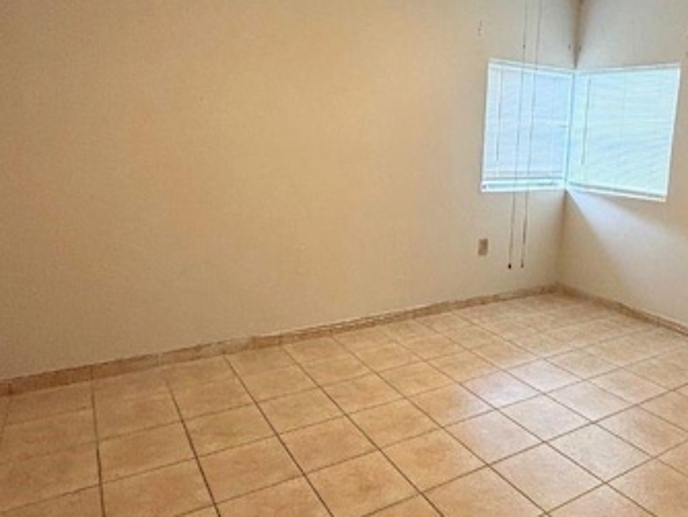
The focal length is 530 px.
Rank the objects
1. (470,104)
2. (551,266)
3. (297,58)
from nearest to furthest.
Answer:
(297,58)
(470,104)
(551,266)

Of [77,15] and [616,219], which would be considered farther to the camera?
[616,219]

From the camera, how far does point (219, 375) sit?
9.84 ft

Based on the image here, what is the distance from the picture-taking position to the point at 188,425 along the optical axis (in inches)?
100

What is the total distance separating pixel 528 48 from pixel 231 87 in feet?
7.28

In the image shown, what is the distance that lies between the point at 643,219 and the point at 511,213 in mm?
978

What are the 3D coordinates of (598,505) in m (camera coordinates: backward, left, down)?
(-1.85, -0.93, 0.89)

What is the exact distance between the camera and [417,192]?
357 centimetres

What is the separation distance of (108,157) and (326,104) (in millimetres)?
1169

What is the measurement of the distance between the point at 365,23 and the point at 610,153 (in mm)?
2125

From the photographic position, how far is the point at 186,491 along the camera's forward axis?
2.11m

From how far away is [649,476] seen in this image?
6.46ft

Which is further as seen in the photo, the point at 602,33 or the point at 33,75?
the point at 602,33

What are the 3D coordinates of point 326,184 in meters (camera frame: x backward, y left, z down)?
(-3.29, 0.08, -0.47)

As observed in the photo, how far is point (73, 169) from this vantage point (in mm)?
2742

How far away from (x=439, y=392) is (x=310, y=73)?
6.32 ft

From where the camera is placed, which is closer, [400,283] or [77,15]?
[77,15]

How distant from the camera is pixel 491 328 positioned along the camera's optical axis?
3.55 m

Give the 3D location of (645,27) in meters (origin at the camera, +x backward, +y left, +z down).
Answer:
(-3.28, -2.15, -1.65)

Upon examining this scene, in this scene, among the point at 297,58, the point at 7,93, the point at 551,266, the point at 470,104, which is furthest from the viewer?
the point at 551,266

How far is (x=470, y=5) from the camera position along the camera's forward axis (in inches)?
134

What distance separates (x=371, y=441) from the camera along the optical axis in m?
2.33

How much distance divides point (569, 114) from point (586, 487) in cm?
307
